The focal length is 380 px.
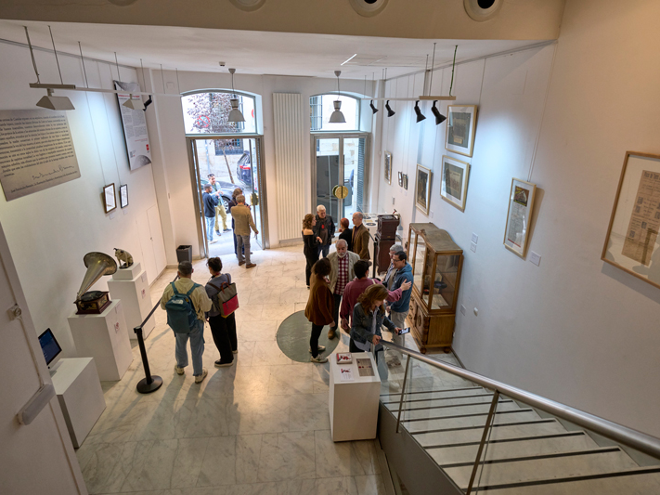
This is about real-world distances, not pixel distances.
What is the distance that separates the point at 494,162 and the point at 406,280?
178 cm

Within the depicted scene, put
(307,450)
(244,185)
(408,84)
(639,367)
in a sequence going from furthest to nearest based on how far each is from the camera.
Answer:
(244,185), (408,84), (307,450), (639,367)

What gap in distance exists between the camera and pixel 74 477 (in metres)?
2.81

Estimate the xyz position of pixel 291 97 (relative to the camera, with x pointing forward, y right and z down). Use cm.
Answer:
(859, -88, -343)

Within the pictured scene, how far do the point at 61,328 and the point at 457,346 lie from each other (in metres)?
5.34

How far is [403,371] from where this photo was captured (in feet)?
11.1

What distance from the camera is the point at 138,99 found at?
709 centimetres

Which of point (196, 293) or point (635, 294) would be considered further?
point (196, 293)

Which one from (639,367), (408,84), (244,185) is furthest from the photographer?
(244,185)

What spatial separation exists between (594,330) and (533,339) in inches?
33.0

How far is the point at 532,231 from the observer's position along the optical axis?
12.5 ft

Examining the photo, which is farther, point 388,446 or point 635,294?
point 388,446

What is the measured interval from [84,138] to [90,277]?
1.99m

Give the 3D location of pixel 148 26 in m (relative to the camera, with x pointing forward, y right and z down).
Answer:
(3.03, -1.43, -1.76)

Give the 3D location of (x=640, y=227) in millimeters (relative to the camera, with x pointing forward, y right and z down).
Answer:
(2553, 2156, -141)

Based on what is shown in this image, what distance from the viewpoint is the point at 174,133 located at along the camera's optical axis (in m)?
8.07

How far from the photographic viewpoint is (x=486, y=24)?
10.7 feet

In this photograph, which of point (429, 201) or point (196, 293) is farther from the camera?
point (429, 201)

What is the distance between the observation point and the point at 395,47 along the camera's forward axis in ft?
12.9

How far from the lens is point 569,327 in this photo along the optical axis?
129 inches

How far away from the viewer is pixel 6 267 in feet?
7.43

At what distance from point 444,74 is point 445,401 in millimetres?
4909

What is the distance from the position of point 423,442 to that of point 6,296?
296cm
